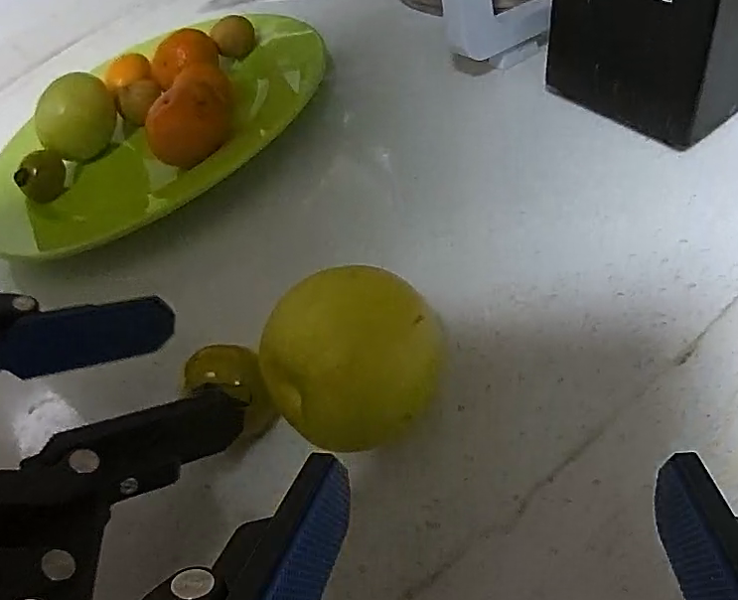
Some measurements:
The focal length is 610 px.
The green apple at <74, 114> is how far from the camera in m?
0.296 m
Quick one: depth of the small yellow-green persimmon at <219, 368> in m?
0.175 m
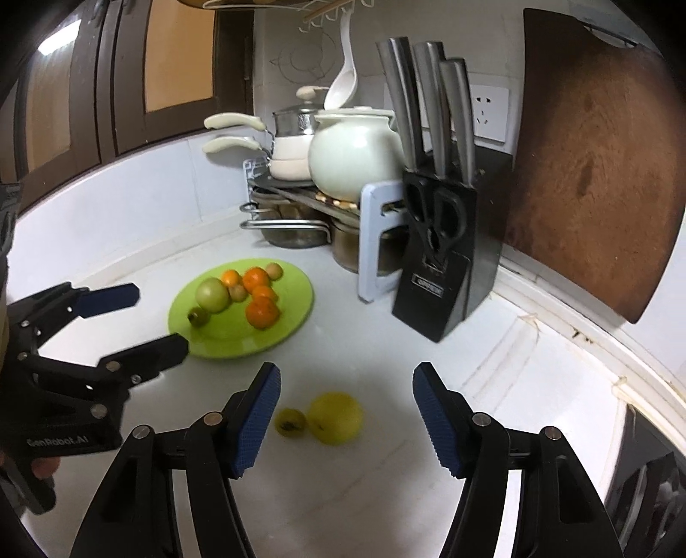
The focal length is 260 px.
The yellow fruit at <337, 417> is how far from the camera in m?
0.200 m
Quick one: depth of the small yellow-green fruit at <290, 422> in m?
0.211 m
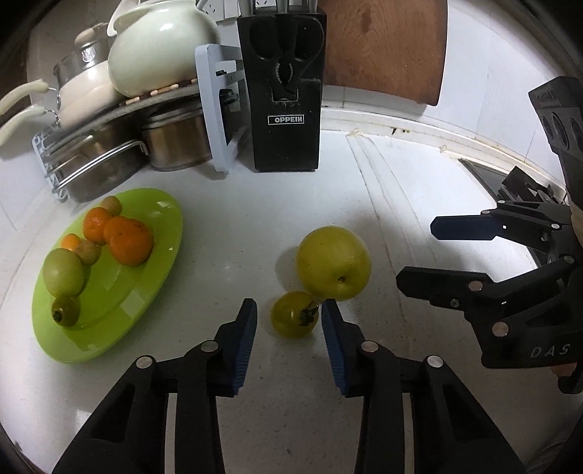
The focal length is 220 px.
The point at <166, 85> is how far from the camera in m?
0.183 m
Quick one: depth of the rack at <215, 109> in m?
0.194 m
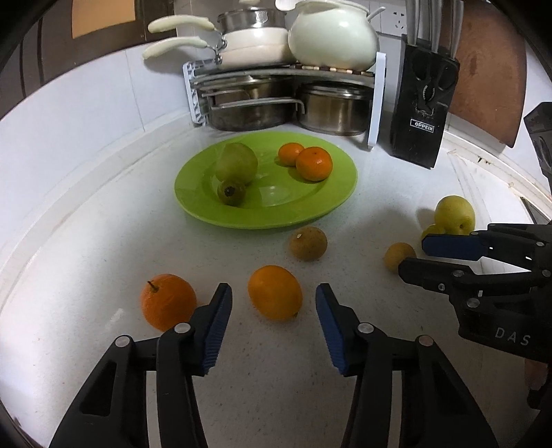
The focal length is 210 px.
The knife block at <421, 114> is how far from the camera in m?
0.232 m
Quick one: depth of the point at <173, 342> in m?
0.063 m
